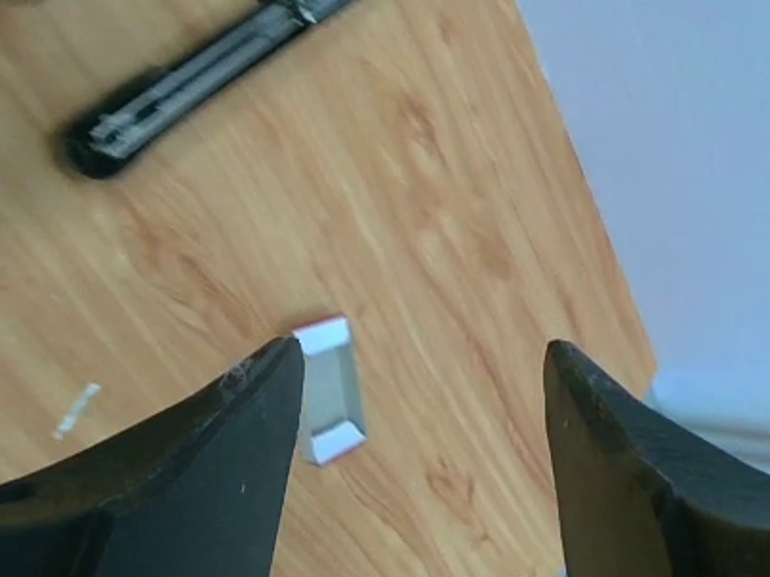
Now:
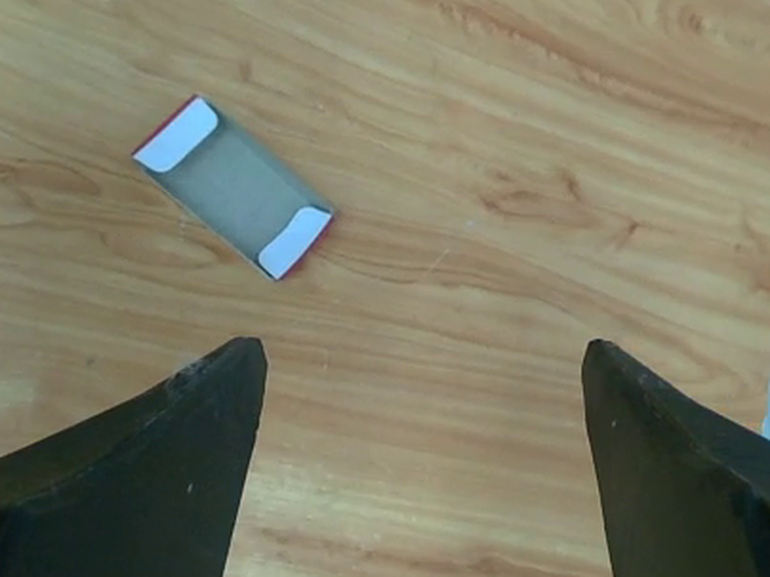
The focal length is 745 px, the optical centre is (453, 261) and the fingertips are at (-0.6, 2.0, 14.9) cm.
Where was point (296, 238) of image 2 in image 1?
[336, 441]
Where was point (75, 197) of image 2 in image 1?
[235, 331]
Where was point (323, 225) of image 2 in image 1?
[357, 442]
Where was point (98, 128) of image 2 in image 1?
[273, 294]
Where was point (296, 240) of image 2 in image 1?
[336, 443]
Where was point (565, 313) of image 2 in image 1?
out of view
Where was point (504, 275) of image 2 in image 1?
[412, 531]
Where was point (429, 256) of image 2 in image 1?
[385, 494]
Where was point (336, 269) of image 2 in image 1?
[337, 473]
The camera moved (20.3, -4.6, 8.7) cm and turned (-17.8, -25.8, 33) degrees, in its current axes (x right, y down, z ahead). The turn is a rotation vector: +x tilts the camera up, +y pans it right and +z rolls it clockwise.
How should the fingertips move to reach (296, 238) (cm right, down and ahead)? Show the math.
Match in image 1: (336, 441)
Lens distortion: small
Without the rotation = (336, 441) rotated by (17.8, 25.8, -33) degrees = (716, 155)
Disparity in x = 716 - 296 = 420 px
Pixels from centre = 716 - 453 = 263 px
Depth = (focal length * move right - pixels from centre * move ahead) / disparity = (745 * 20.3 - 263 * 8.7) / 420 = (15123.5 - 2288.1) / 420 = 12835.4 / 420 = 30.6 cm
Right of the camera = (x - centre x) * depth / focal length = (296 - 453) * 30.6 / 745 = -6.4 cm
Down from the camera = (y - centre y) * depth / focal length = (238 - 261) * 30.6 / 745 = -0.9 cm
From the fingertips = (right, down, depth) - fingertips = (-6.4, -0.9, 30.6) - (-0.6, 2.0, 14.9) = (-5.8, -2.9, 15.7) cm
Would closing now pinch that exact spot? no
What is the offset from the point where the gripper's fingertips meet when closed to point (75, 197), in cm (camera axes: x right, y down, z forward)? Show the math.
Match in image 1: (235, 331)
Lens distortion: small
Without the rotation = (235, 331) rotated by (17.8, 25.8, -33) degrees = (567, 118)
Disparity in x = 567 - 75 = 492 px
Pixels from centre = 567 - 453 = 114 px
Depth = (focal length * move right - pixels from centre * move ahead) / disparity = (745 * 20.3 - 114 * 8.7) / 492 = (15123.5 - 991.8) / 492 = 14131.7 / 492 = 28.7 cm
Right of the camera = (x - centre x) * depth / focal length = (75 - 453) * 28.7 / 745 = -14.6 cm
Down from the camera = (y - centre y) * depth / focal length = (197 - 261) * 28.7 / 745 = -2.5 cm
From the fingertips = (right, down, depth) - fingertips = (-14.6, -2.5, 28.7) - (-0.6, 2.0, 14.9) = (-14.0, -4.5, 13.8) cm
Would closing now pinch that exact spot? no
